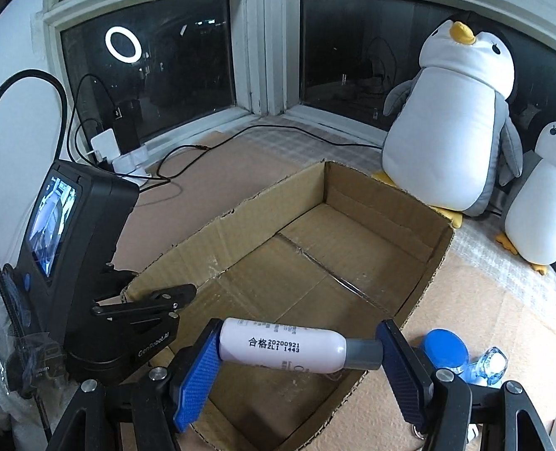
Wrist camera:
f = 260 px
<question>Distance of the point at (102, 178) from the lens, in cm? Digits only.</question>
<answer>9.1</answer>
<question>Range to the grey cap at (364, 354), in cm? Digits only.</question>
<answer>9.1</answer>
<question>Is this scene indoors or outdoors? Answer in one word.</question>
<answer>Indoors</answer>
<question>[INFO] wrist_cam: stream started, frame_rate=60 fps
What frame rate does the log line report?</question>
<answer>The log line reports a frame rate of 60 fps.</answer>
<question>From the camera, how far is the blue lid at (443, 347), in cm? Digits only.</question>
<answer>16.5</answer>
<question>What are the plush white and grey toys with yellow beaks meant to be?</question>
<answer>Penguins</answer>
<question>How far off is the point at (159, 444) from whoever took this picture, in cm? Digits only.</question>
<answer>4.0</answer>
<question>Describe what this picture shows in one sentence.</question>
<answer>A black gripper with blue pads holds a small white bottle over an open cardboard box, with plush penguins by a dark window behind it.</answer>
